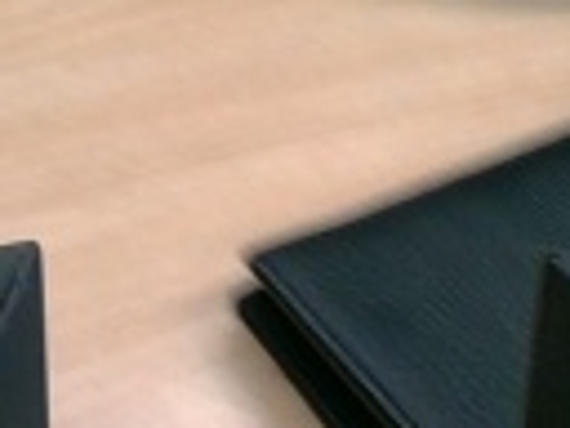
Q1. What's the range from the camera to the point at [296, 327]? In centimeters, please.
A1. 17.3 cm

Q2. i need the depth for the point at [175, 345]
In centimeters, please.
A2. 17.4 cm

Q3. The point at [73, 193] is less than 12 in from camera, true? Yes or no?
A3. Yes

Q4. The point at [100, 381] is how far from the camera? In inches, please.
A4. 6.5 in

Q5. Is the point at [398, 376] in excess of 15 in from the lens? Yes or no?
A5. No

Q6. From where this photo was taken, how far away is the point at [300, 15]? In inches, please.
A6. 10.3 in

